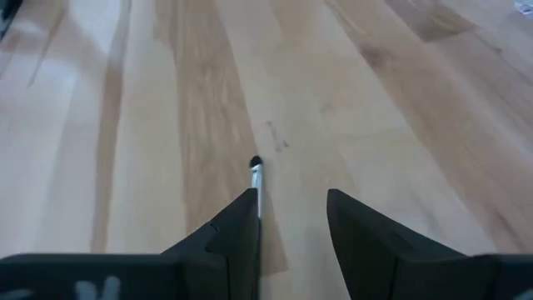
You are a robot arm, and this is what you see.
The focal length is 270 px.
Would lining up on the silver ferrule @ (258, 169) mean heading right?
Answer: No.
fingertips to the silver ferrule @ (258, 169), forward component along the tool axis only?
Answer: 4.0 cm.
